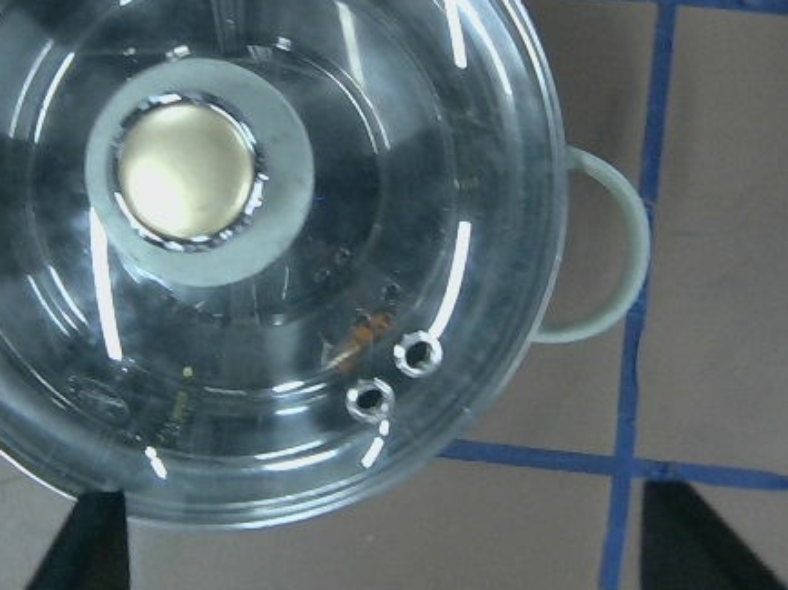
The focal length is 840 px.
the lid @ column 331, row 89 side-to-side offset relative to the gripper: Left by 0.007 meters.
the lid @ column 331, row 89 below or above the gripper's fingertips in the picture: Above.
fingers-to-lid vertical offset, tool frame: Up by 0.086 meters.
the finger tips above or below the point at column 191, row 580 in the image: Above.
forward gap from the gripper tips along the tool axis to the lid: 0.197 meters.
